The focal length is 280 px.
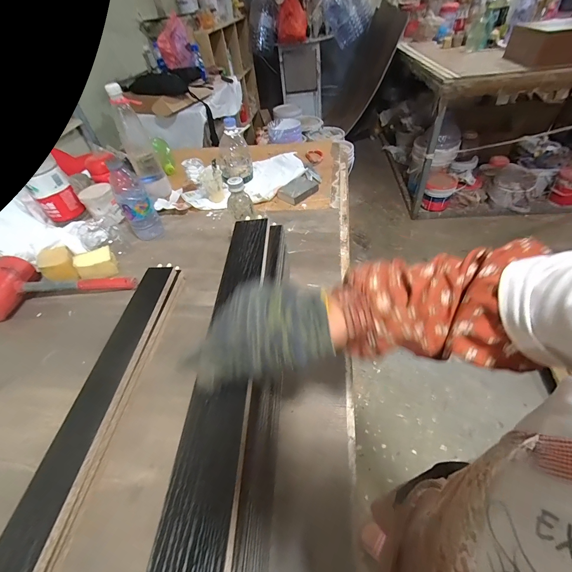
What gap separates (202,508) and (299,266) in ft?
1.461

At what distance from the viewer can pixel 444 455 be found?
3.532 ft

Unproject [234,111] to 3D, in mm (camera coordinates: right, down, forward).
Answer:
(-345, -1164, 1898)

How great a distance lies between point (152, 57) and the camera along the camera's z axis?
1.512 m

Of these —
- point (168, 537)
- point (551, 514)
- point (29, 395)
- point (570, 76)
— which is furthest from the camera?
point (570, 76)

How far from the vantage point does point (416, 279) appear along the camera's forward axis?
0.262m

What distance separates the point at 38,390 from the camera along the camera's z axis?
454 mm

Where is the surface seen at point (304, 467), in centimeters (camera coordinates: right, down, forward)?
(2.3, 22.6, 35.5)

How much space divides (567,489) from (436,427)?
3.837 ft

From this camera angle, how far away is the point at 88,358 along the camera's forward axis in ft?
1.611

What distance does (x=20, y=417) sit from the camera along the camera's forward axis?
0.426 meters

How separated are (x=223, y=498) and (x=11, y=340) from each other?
1.854ft

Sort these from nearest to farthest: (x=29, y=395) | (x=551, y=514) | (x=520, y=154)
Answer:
(x=551, y=514) → (x=29, y=395) → (x=520, y=154)

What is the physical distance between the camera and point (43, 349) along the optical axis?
51.1cm

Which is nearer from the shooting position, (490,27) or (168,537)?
(168,537)

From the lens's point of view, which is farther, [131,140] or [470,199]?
[470,199]

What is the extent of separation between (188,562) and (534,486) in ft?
0.750

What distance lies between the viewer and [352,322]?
0.247 metres

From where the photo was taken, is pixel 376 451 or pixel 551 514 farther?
pixel 376 451

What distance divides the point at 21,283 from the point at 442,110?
2.105 m

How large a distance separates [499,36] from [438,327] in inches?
97.27

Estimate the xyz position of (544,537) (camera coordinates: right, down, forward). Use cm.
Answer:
(14.4, 14.0, 15.8)
